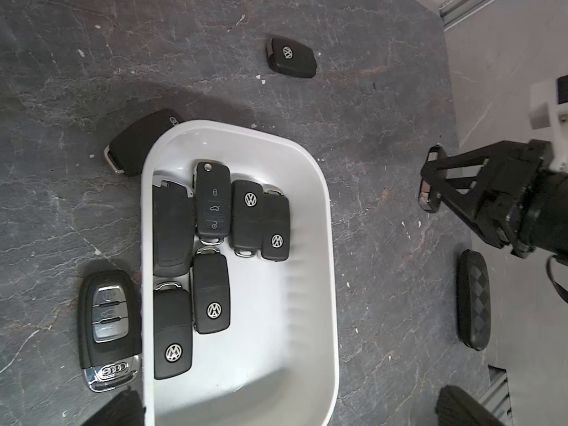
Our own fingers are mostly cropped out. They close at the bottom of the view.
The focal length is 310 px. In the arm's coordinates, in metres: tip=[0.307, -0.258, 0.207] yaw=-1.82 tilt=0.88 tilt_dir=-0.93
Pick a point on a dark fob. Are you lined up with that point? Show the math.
Dark fob: at (142, 141)
Spot straight below the gripper: (150, 341)
Offset right in the image ≈ -0.018 m
Offset up in the image ≈ 0.143 m
Image right, in the arm's axes = (cos(yaw), sin(yaw)) = (cos(-1.82), sin(-1.82)) = (-0.247, -0.969)
Image up, in the arm's axes = (-sin(yaw), cos(yaw)) = (0.969, -0.247)
Move = offset right × image right + offset up × image up = -0.018 × (-0.247, -0.969) + 0.143 × (0.969, -0.247) = (0.143, -0.018) m
Target = tip + move = (0.307, -0.258) + (0.143, -0.018) = (0.450, -0.276) m
Distance to move = √(0.143² + (-0.018)²) = 0.144 m
Lined up (within 0.02 m)? 0.144 ≥ 0.02, so no
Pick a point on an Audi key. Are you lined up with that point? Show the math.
Audi key: at (111, 325)
Spot straight below the gripper: (150, 341)
Offset right in the image ≈ -0.026 m
Offset up in the image ≈ 0.011 m
Image right, in the arm's axes = (cos(yaw), sin(yaw)) = (cos(-1.82), sin(-1.82)) = (-0.247, -0.969)
Image up, in the arm's axes = (-sin(yaw), cos(yaw)) = (0.969, -0.247)
Move = offset right × image right + offset up × image up = -0.026 × (-0.247, -0.969) + 0.011 × (0.969, -0.247) = (0.017, 0.022) m
Target = tip + move = (0.307, -0.258) + (0.017, 0.022) = (0.324, -0.236) m
Distance to move = √(0.017² + 0.022²) = 0.028 m
Lined up (within 0.02 m)? 0.028 ≥ 0.02, so no
